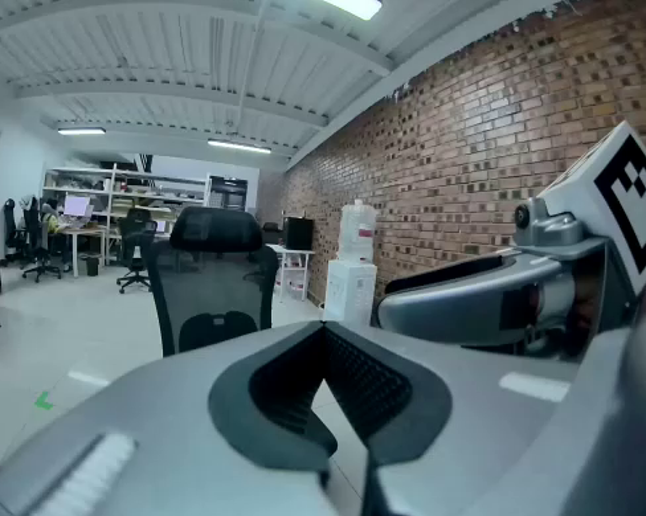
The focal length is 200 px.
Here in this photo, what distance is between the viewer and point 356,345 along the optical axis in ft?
0.30

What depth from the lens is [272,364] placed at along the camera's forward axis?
0.08 metres

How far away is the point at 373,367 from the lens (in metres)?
0.08

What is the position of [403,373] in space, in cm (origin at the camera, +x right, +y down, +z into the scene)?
(2.9, 4.3, 6.8)

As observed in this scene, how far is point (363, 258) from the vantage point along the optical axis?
1.90m

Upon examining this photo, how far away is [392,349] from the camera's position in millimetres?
83

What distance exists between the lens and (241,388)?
0.197 ft

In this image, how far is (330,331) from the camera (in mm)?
108

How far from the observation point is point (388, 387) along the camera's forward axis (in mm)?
74

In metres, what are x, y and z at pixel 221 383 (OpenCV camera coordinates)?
(-0.035, 0.045, 0.062)

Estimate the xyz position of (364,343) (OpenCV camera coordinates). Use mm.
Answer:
(19, 41, 92)

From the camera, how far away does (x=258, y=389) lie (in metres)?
0.07
